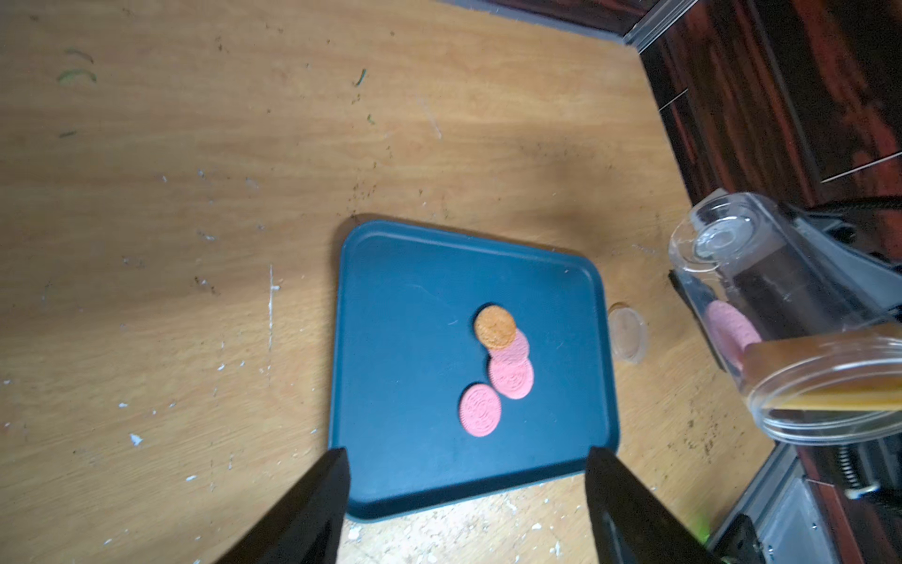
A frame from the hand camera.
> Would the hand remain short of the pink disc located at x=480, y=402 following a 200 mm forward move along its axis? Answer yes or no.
no
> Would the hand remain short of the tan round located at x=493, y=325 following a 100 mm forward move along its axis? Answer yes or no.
yes
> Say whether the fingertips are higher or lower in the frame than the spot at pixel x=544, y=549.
higher
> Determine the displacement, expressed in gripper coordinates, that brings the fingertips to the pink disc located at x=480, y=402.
right: 18 mm, then down: 136 mm, then forward: 155 mm
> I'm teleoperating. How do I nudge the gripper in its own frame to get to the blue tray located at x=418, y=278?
left: 40 mm, then down: 40 mm, then forward: 205 mm
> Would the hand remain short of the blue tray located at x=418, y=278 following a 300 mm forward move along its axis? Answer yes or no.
no
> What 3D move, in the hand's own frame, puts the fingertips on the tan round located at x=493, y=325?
right: 31 mm, then down: 85 mm, then forward: 198 mm
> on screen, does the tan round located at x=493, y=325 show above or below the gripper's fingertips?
above
